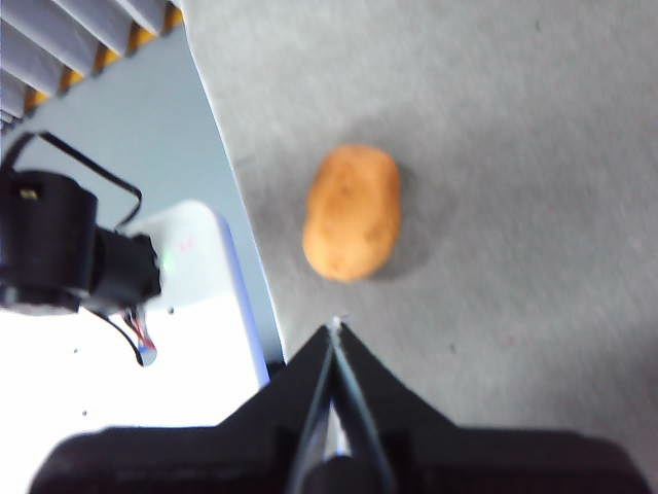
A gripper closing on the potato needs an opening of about 6 centimeters.
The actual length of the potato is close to 9 centimeters.
